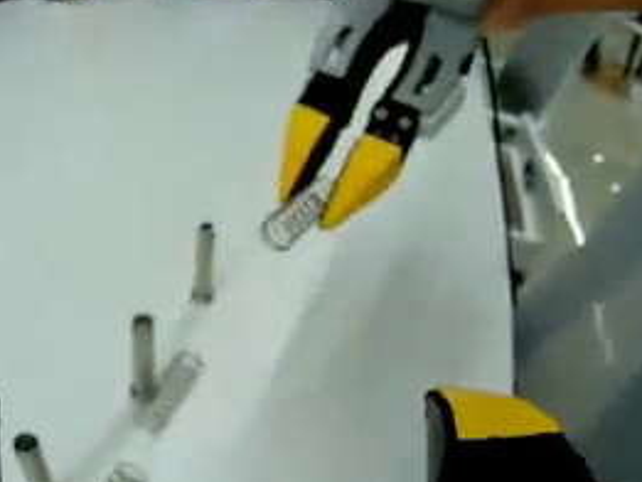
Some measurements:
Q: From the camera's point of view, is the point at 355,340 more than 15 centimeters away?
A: yes
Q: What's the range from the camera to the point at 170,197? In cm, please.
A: Estimated at 44.5 centimeters.
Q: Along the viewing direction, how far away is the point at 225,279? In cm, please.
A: 37.1 centimeters.
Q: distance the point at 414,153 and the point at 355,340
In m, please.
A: It's about 0.328 meters.
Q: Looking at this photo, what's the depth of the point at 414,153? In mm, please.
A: 614 millimeters, roughly.
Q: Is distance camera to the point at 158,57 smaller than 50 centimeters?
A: no
